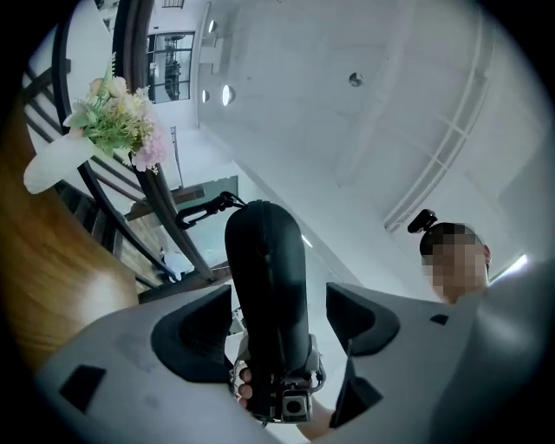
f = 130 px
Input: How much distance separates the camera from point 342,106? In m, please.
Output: about 1.73 metres
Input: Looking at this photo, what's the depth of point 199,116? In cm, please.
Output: about 429 centimetres
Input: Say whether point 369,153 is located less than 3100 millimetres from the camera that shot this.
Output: yes
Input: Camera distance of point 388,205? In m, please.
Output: about 1.79 metres
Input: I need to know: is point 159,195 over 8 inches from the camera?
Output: yes
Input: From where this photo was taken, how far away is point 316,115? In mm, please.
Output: about 2183 millimetres
